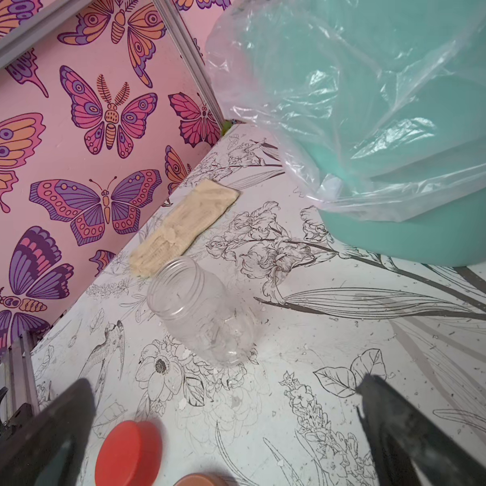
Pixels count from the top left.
Would pulling the lid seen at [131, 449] toward the jar mean dragging it to the right in the image?

yes

Where would you grab the lid, its left or right side, to pull it out toward the nearest side edge of the image?

left

